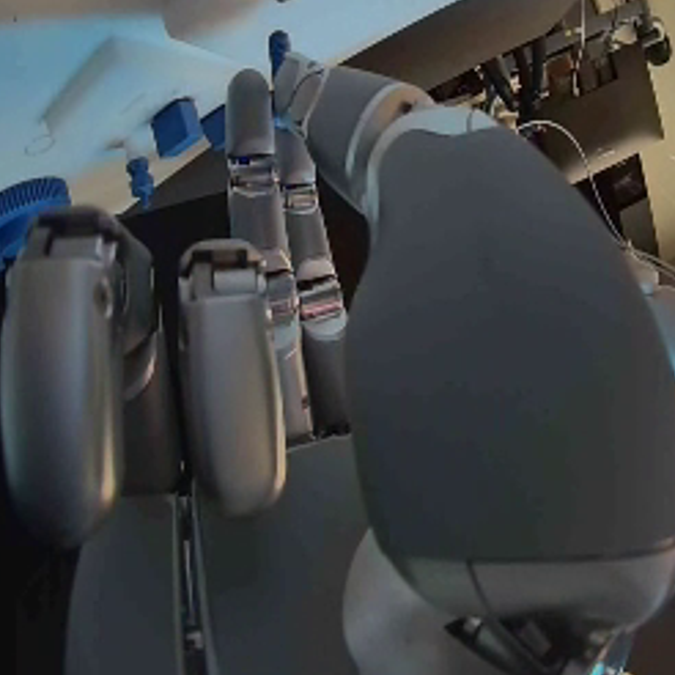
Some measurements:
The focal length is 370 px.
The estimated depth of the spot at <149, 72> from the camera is 12.0 cm.
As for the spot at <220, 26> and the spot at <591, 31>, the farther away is the spot at <591, 31>.
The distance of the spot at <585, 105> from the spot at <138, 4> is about 156.7 cm.
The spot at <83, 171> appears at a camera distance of 18.4 cm.
